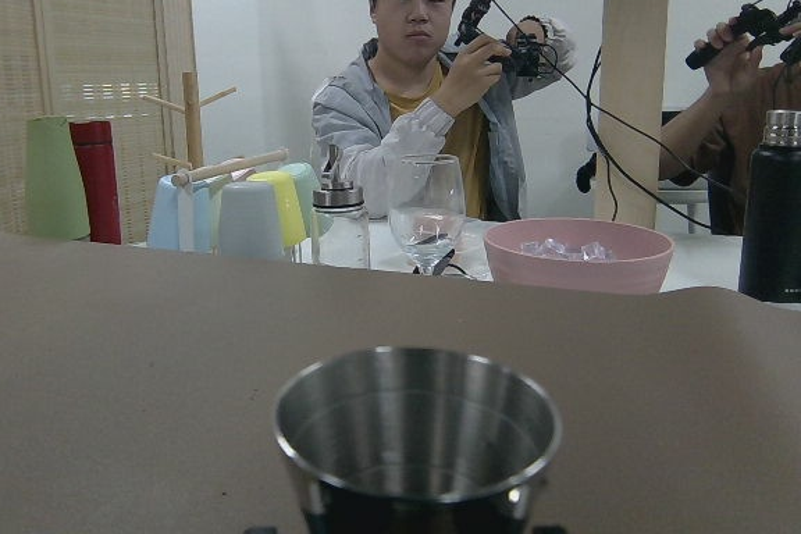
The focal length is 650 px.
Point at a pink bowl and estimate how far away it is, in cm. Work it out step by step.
Position in the image: (629, 266)
Opposite edges: (485, 246), (669, 261)
Apparent size = √((669 − 485)² + (261 − 246)²) = 185 px
Real size ≈ 17.7 cm
Distance from the camera = focal length × real size ÷ apparent size = 650 × 17.7 ÷ 185 = 62.2 cm
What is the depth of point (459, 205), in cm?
64.0
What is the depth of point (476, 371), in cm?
12.4
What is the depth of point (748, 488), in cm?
26.5
